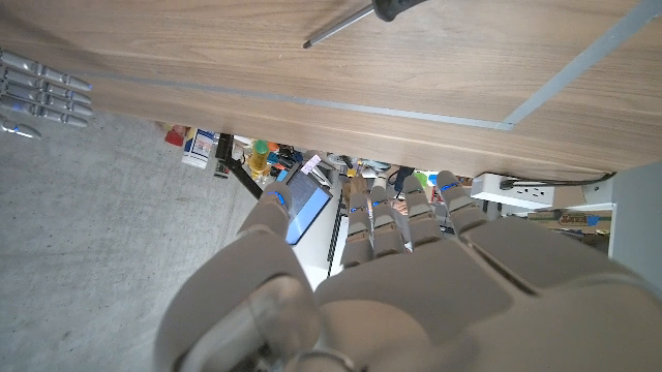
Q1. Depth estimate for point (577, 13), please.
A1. Estimated at 17.5 cm.

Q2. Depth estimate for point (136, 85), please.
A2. Estimated at 51.9 cm.

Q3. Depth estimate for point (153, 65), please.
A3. Estimated at 41.0 cm.

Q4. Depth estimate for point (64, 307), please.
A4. Estimated at 89.3 cm.

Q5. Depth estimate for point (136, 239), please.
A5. Estimated at 111.2 cm.

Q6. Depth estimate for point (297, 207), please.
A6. Estimated at 100.8 cm.

